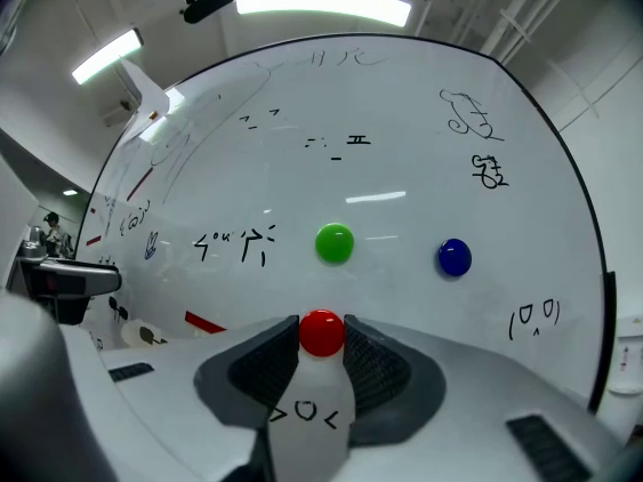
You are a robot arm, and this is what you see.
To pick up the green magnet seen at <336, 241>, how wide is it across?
28 mm
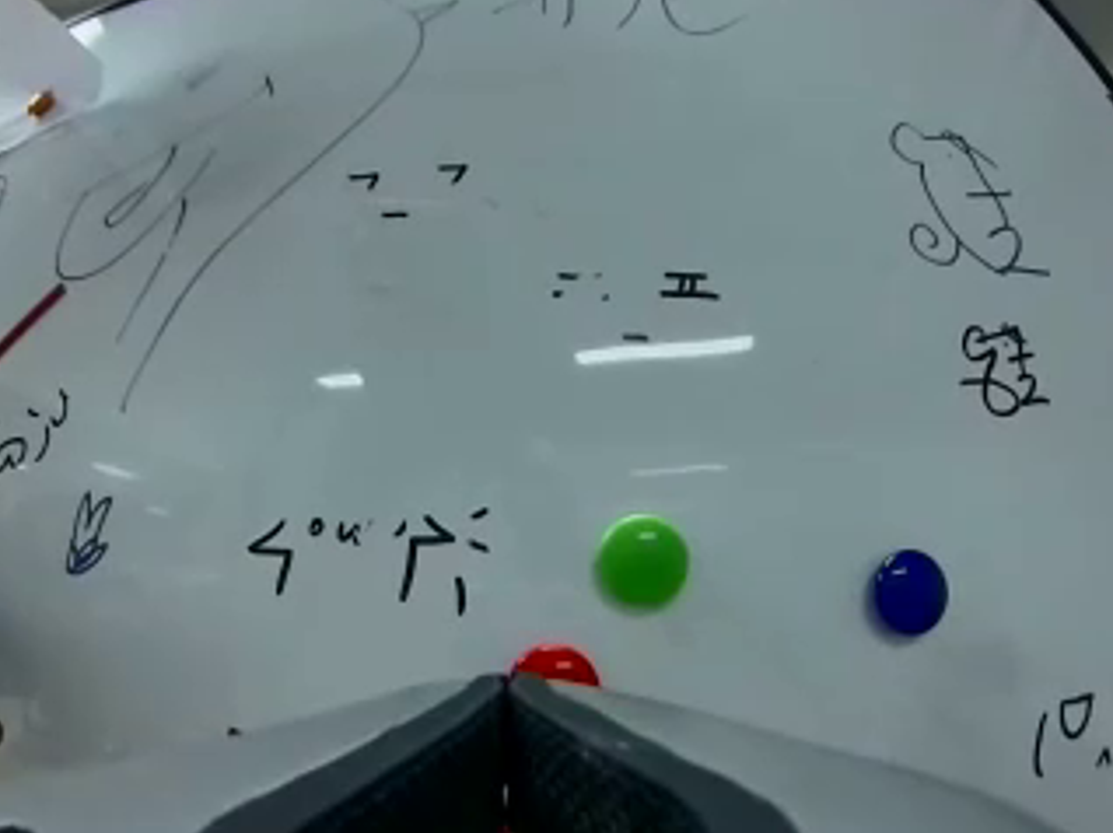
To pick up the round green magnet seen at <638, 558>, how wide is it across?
30 mm
